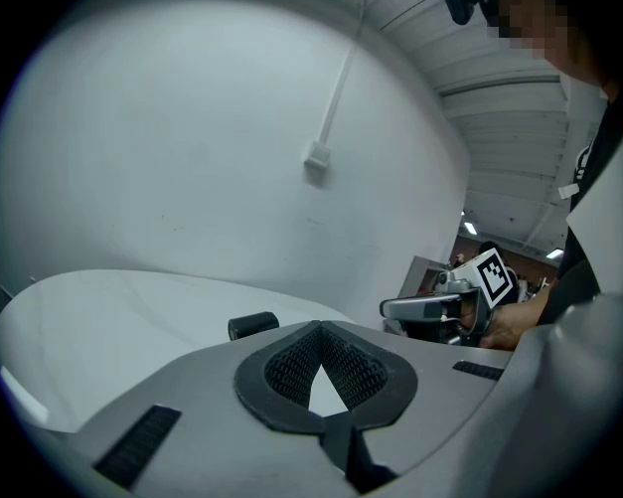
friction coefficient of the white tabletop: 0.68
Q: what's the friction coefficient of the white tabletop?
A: the white tabletop's friction coefficient is 0.68.
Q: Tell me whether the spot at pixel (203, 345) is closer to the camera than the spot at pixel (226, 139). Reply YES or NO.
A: YES
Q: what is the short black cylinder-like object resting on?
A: it's resting on the white table.
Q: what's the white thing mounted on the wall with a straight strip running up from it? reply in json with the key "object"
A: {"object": "electrical box"}
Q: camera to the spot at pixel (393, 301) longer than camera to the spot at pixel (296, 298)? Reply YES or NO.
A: NO
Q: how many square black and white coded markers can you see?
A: just one
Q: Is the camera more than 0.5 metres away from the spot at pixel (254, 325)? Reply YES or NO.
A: NO
